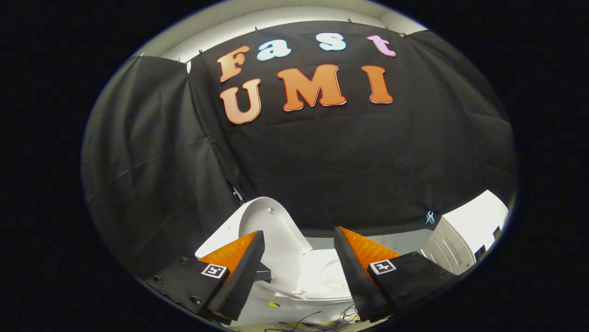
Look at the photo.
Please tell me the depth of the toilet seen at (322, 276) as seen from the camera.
roughly 19.5 inches
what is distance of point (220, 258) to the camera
roughly 3.4 inches
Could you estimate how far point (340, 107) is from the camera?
roughly 32.1 inches
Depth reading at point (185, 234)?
roughly 28.2 inches
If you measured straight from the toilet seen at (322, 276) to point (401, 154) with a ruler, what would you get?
roughly 37.2 inches
